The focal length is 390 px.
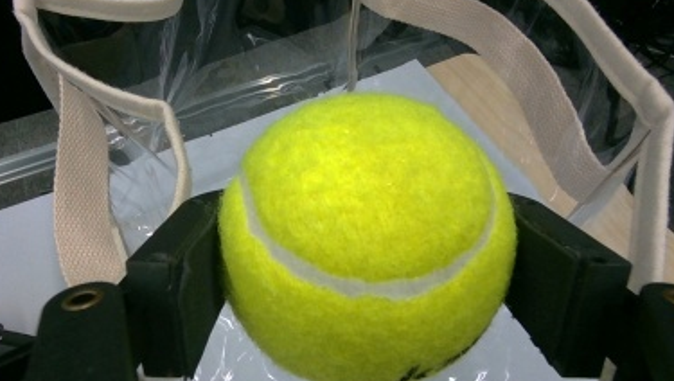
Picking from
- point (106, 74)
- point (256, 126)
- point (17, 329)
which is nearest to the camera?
point (106, 74)

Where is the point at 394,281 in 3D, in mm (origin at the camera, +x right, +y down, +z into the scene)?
(9, 15, 65)

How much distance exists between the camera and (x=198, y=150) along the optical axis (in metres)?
0.369

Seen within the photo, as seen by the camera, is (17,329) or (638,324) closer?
(638,324)

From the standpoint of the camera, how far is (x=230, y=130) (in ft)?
1.255

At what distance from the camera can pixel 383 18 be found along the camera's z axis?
0.267 meters

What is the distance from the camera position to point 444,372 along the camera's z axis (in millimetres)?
276

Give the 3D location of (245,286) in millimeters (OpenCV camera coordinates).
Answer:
(-18, 19, 75)

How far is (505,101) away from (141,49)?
366mm

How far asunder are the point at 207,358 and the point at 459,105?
34.0 cm

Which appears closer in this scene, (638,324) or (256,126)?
(638,324)

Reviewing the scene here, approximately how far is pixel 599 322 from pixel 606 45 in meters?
0.130

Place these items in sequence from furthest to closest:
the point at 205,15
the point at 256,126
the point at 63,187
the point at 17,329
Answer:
the point at 256,126, the point at 17,329, the point at 205,15, the point at 63,187

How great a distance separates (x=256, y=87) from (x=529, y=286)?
315 mm

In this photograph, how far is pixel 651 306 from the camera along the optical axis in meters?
0.063

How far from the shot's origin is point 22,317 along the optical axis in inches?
11.14

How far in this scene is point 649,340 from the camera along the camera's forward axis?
0.199ft

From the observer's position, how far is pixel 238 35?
28.0 centimetres

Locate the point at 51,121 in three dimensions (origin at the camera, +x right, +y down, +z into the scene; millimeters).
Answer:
(-888, -215, 1178)

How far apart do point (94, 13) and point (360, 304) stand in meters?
0.181

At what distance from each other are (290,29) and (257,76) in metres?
0.057

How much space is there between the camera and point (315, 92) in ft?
1.271

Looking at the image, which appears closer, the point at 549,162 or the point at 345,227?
the point at 345,227
